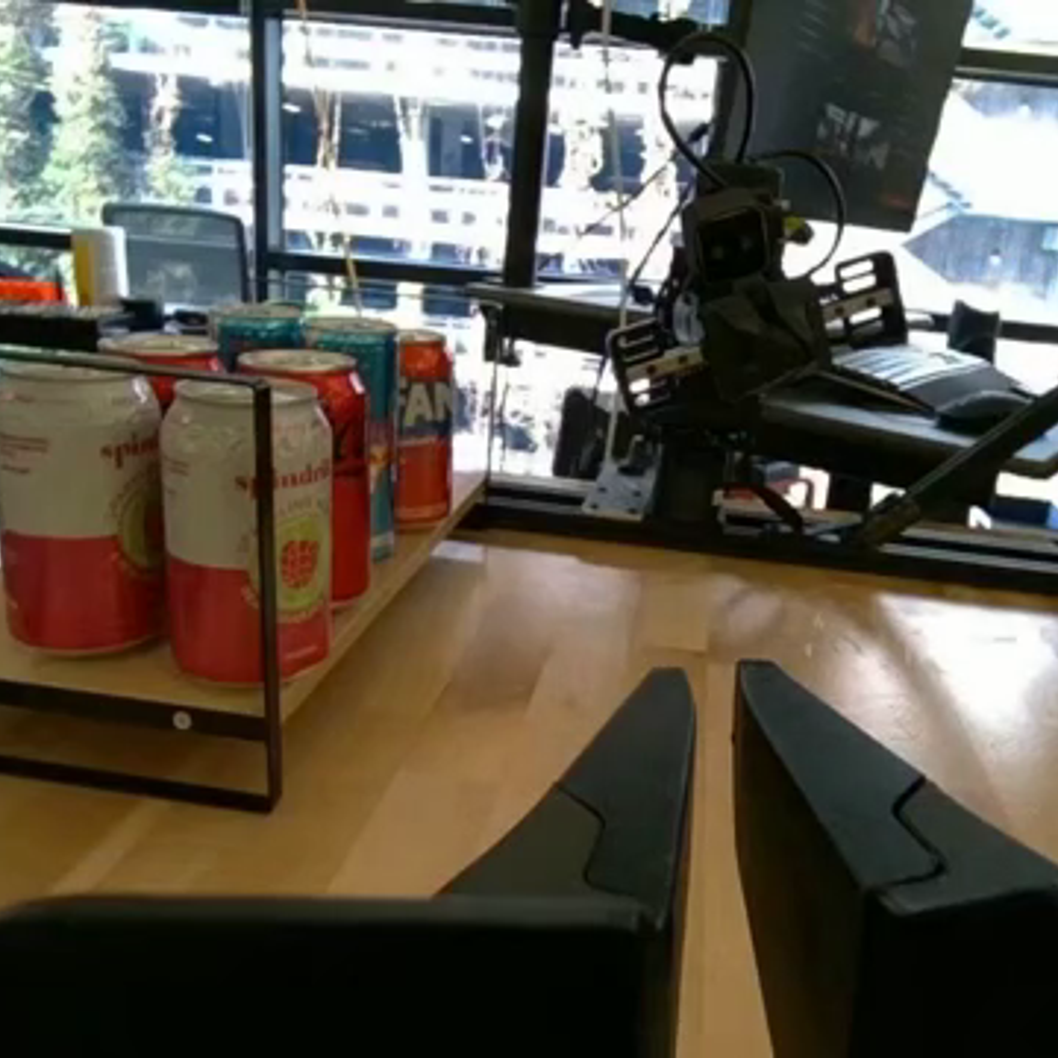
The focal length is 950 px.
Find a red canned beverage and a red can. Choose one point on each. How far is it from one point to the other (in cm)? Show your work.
Red canned beverage: at (336, 377), depth ~ 42.4 cm
Red can: at (427, 368), depth ~ 57.6 cm
Difference in the image plane ~ 3.3 cm
Depth difference = 57.6 - 42.4 = 15.2 cm
Distance = sqrt(difference in the image plane**2 + depth difference**2) = sqrt(3.3**2 + 15.2**2) = 15.6 cm
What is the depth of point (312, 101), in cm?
320.2
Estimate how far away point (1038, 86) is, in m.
3.25
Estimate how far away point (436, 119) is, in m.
3.19
